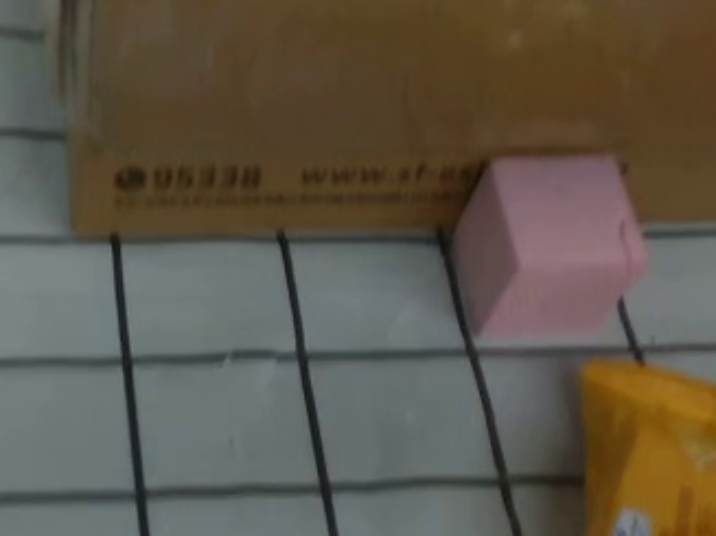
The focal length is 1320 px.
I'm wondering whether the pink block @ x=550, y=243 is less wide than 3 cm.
No.

